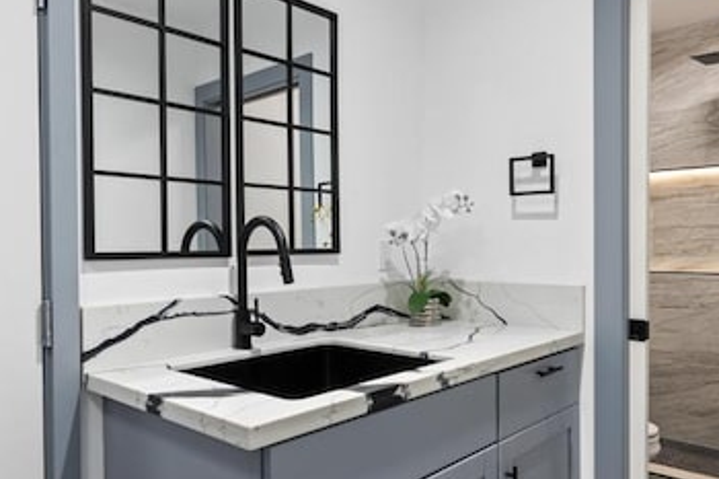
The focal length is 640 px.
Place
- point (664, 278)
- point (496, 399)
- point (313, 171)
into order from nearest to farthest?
point (496, 399)
point (313, 171)
point (664, 278)

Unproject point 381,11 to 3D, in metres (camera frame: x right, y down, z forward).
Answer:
(0.08, -0.82, 2.32)

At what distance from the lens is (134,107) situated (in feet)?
5.39

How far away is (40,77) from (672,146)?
323cm

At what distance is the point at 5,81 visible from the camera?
1.42 m

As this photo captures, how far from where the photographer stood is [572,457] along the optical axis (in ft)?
6.55

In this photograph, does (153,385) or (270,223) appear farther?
(270,223)

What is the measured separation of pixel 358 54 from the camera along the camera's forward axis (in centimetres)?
223

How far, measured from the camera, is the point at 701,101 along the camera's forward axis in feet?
11.4

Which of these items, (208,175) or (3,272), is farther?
(208,175)

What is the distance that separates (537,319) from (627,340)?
0.30 m

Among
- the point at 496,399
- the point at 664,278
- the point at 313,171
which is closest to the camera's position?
the point at 496,399

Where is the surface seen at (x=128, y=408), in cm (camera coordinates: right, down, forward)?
(-51, 37, 143)

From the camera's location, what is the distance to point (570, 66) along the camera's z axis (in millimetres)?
2056

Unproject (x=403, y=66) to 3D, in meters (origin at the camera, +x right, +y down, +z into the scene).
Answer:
(0.17, -0.65, 2.41)

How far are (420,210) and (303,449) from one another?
1.42 meters

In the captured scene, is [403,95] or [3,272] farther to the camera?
[403,95]

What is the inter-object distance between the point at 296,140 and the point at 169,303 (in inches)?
26.2

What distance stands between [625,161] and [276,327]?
1.16 meters

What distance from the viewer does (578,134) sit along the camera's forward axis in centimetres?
204

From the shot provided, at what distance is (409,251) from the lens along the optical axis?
93.5 inches

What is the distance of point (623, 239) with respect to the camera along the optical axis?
6.33ft

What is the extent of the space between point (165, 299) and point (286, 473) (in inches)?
27.4
